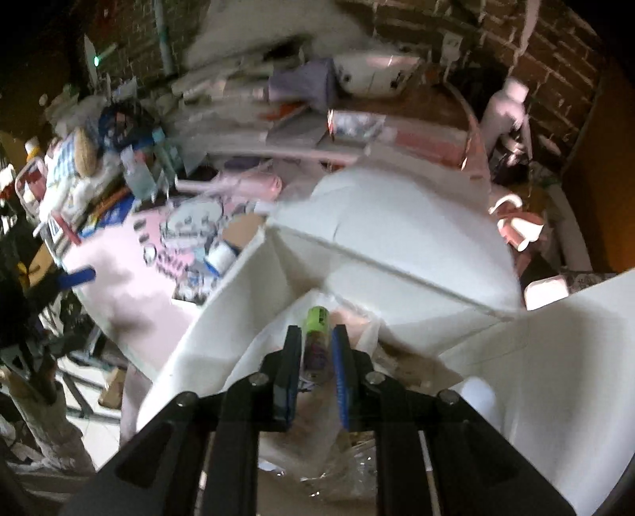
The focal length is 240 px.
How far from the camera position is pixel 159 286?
26.9 centimetres

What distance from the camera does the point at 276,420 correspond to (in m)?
0.065

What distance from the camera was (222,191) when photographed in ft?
1.123

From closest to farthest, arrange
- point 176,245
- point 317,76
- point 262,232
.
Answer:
point 262,232, point 317,76, point 176,245

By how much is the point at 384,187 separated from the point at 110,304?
0.370 m

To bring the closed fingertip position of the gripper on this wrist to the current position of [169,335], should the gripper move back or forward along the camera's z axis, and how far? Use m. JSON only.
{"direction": "forward", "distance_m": 0.107}

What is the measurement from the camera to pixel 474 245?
114 millimetres

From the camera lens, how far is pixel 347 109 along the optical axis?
0.231 metres

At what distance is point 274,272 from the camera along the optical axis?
5.89 inches

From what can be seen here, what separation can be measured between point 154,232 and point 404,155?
1.191 ft

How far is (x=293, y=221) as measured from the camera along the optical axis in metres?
0.135

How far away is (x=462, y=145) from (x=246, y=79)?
348 mm

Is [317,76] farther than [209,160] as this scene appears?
No

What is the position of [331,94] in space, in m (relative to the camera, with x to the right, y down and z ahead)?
(0.019, -0.237, 0.269)

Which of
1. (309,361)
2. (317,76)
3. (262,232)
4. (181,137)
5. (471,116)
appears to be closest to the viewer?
(309,361)

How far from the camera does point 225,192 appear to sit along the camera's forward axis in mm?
343

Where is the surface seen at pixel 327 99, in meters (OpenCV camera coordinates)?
(0.014, -0.231, 0.273)

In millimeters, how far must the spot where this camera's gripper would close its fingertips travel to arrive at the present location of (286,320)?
29

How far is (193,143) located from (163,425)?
41.8cm

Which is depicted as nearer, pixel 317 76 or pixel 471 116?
pixel 471 116

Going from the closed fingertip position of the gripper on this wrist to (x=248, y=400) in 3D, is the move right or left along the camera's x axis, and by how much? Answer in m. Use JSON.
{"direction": "left", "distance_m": 0.024}

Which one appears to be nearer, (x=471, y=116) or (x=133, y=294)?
(x=471, y=116)

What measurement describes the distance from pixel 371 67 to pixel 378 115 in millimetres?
64

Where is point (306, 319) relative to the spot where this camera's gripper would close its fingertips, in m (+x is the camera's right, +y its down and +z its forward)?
(-0.008, -0.005, 0.021)

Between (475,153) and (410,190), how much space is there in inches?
5.20

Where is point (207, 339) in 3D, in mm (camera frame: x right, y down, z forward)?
(-56, 36, 113)

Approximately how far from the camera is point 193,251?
0.980 feet
